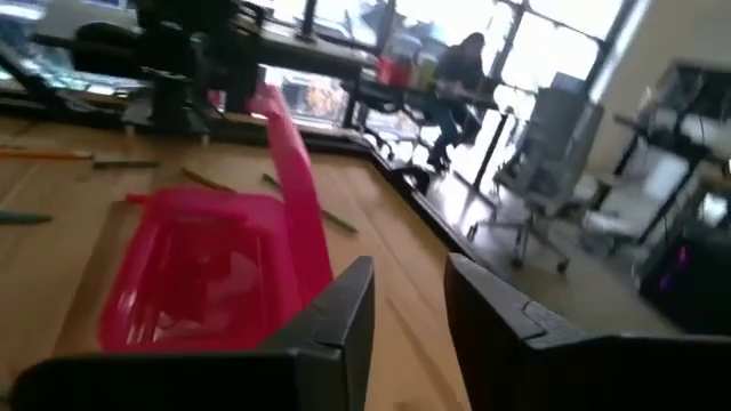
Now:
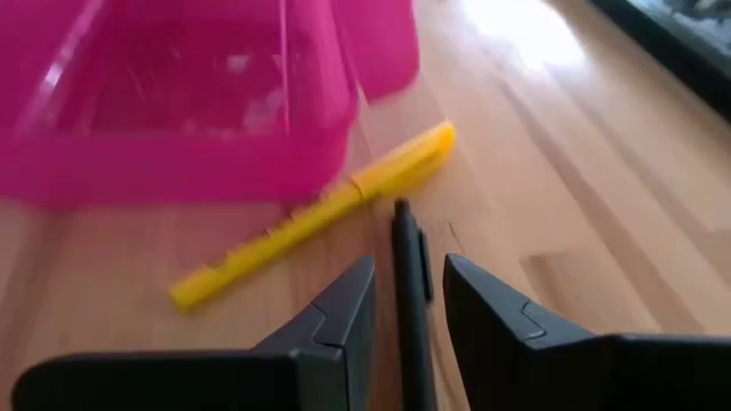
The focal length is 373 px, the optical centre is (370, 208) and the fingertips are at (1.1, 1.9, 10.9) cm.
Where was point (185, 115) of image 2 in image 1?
[198, 323]
